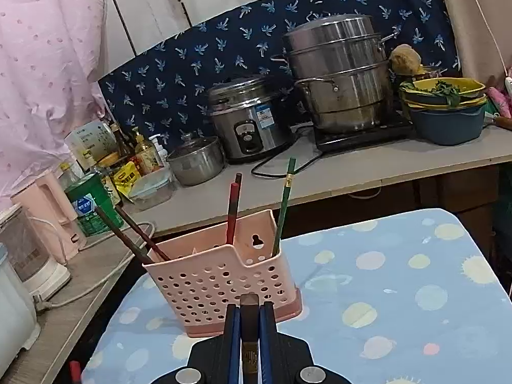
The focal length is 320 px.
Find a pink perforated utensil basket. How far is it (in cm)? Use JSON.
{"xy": [207, 274], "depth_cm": 40.6}
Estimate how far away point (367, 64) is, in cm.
69.4
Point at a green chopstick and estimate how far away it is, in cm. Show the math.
Pixel: (293, 161)
Edges: (274, 255), (293, 156)
Apparent size = sqrt((293 - 274)^2 + (255 - 156)^2) = 101 px
Actual size: about 13.2 cm
Depth = focal length * actual size / apparent size = 320 * 13.2 / 101 = 41.8 cm
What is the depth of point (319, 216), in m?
0.755
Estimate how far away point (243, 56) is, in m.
1.041
